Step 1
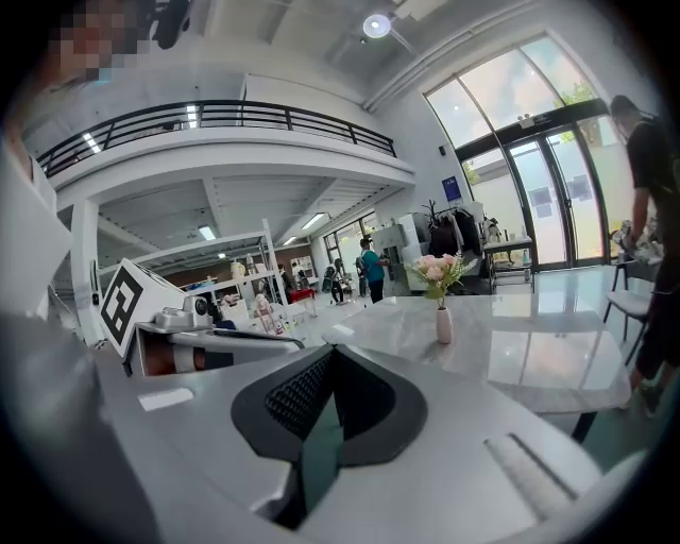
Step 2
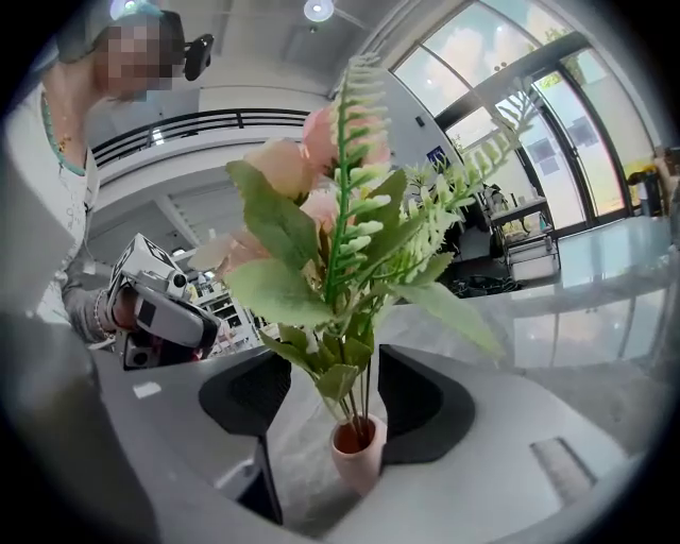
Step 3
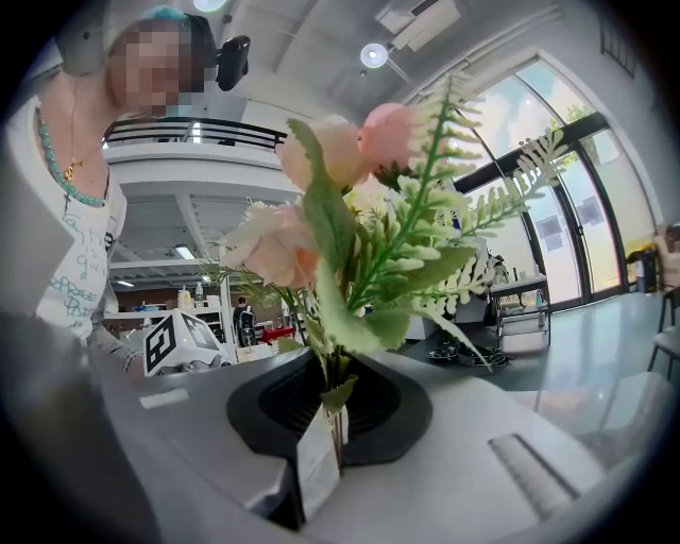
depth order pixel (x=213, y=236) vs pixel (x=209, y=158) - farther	pixel (x=213, y=236)
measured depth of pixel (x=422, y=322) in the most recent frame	2.53 meters
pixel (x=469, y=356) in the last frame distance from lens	1.39 meters
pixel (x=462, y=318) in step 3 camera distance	2.35 meters
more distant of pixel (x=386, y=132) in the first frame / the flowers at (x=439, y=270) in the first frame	pixel (x=386, y=132) in the first frame
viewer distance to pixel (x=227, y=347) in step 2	1.14 meters
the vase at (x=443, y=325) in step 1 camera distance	0.47 meters
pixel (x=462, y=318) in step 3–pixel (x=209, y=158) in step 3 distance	4.24 meters
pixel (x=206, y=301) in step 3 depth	1.22 meters
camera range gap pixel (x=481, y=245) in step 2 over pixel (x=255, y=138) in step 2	0.64 meters
